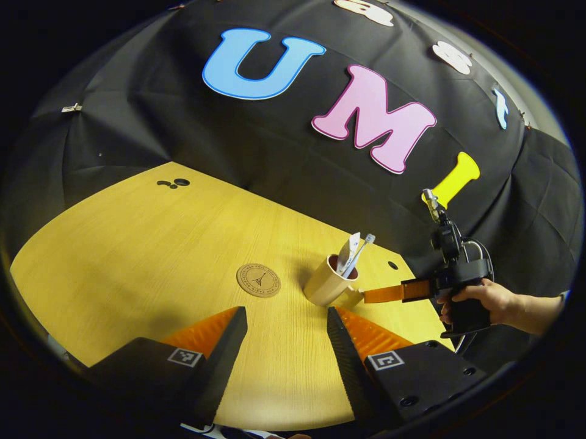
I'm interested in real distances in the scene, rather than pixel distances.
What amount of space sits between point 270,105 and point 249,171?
27.0 cm

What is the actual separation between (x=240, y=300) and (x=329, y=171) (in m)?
0.518

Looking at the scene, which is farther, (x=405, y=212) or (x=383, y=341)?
(x=405, y=212)

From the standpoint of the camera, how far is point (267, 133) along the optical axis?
21.84 inches

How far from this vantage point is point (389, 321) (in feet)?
1.235

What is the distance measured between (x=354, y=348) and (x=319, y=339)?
0.248m

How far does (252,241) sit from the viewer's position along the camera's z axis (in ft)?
1.511

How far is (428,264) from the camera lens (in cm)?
84.4

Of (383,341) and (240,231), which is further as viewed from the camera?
(240,231)

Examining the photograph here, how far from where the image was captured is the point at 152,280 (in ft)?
0.783

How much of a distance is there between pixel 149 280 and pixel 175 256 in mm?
80

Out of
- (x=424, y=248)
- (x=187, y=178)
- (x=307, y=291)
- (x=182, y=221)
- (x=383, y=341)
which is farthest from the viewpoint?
(x=424, y=248)

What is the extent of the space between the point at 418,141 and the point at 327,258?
1.768ft

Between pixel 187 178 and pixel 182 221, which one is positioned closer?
pixel 182 221

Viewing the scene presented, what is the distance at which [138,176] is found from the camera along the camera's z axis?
0.460 metres

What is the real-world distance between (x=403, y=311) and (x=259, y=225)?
0.504 meters

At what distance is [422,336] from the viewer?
1.155ft

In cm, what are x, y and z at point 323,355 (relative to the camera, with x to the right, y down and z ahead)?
(5.1, 25.7, 24.8)

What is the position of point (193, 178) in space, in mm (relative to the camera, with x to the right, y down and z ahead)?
(-351, -168, 616)

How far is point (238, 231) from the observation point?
47.0 centimetres

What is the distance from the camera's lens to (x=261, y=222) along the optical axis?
0.564 metres

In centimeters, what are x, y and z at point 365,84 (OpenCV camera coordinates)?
(21.5, -45.8, 41.9)

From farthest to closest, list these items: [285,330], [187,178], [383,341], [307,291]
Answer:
[187,178] > [307,291] > [285,330] > [383,341]
